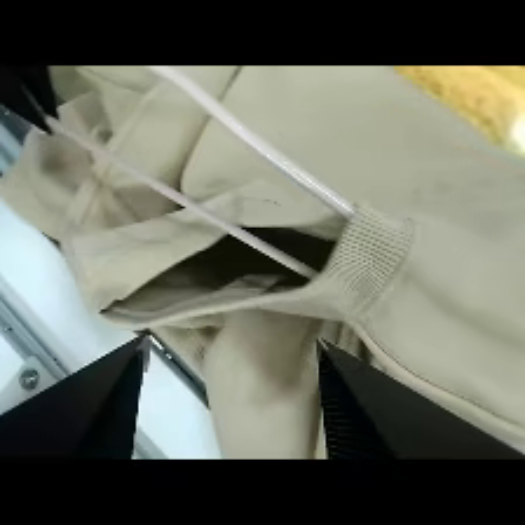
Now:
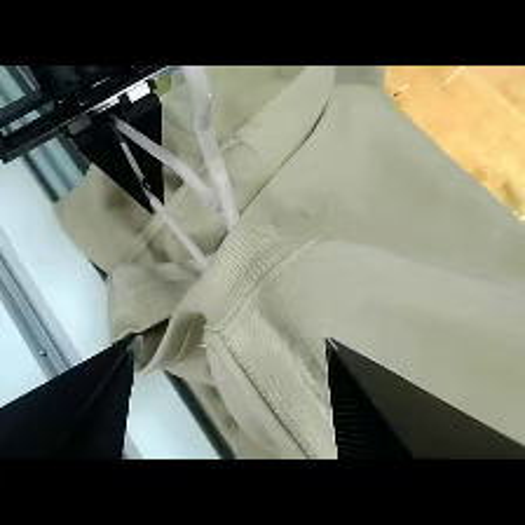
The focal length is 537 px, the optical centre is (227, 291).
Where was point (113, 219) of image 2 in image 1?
[54, 185]
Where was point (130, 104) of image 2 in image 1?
moved
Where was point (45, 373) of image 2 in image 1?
[20, 351]
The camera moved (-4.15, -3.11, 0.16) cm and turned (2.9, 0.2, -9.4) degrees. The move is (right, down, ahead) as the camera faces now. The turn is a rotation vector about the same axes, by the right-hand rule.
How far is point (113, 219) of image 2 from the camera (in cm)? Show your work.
Match in image 1: (54, 185)
Lens distortion: small
With the camera's turn undone = (54, 185) rotated by (-2.9, -0.2, 9.4) degrees = (71, 186)
Disparity in x = 71 - 113 = -42 px
Pixels from centre = 71 - 227 = -156 px
Depth = (focal length × move right - pixels from centre × move ahead) / disparity = (537 × (-4.15) - (-156) × 0.16) / (-42) = (-2228.55 - (-24.96)) / (-42) = -2203.59 / (-42) = 52.5 cm
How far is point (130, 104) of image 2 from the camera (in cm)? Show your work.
Match in image 1: it moved, so can't triangulate
Estimated depth ≈ 32.6 cm
